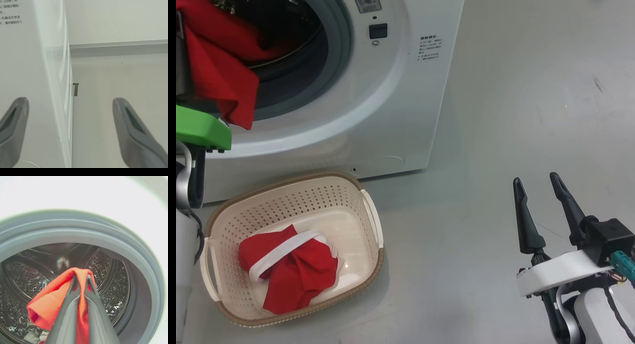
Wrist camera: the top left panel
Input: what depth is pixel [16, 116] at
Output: about 8.8 cm
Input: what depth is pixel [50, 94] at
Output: about 33.1 cm
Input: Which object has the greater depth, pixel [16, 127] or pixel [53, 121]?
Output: pixel [53, 121]
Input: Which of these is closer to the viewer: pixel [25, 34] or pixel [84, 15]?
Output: pixel [25, 34]
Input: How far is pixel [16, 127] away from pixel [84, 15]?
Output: about 87.1 cm
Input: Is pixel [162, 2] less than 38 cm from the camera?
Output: no
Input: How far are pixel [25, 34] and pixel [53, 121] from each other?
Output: about 16.4 cm
